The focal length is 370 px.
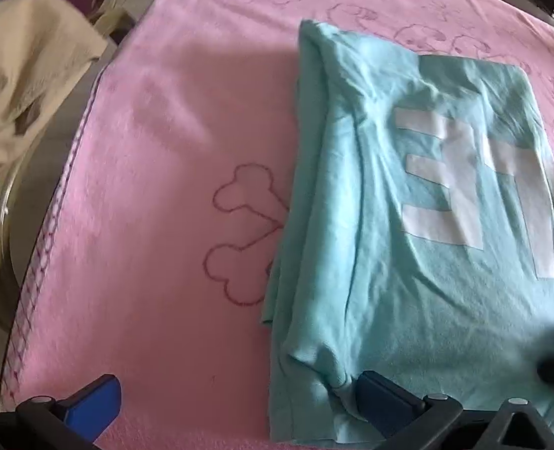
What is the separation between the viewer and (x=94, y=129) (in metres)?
0.21

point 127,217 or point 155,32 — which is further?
point 155,32

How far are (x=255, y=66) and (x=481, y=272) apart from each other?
0.626 ft

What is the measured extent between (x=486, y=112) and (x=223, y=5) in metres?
0.23

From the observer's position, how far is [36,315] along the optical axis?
0.486 feet

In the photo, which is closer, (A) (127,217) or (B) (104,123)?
(A) (127,217)

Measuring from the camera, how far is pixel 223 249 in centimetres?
17.3

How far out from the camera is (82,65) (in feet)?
0.63

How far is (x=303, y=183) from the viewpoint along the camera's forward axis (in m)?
0.18

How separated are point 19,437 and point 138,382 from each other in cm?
7.2

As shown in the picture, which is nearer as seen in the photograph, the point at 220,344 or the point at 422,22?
the point at 220,344

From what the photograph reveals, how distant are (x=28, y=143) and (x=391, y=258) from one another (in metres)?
0.20

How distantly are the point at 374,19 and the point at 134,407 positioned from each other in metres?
0.35

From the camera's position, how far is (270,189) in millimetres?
191

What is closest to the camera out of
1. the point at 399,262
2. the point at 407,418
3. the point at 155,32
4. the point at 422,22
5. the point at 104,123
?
the point at 407,418

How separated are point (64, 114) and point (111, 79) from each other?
0.137ft

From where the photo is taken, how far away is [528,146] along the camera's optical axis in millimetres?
207

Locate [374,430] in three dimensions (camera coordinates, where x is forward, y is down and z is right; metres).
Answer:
(0.131, 0.082, 0.042)

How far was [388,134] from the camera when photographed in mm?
198

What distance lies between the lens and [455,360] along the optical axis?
0.15 metres

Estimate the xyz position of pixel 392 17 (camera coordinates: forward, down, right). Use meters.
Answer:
(0.305, -0.203, 0.113)

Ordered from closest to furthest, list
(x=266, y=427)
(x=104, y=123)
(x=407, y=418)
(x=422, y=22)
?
(x=407, y=418) → (x=266, y=427) → (x=104, y=123) → (x=422, y=22)

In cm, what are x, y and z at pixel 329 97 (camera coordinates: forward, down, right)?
(19.8, -7.2, 3.0)
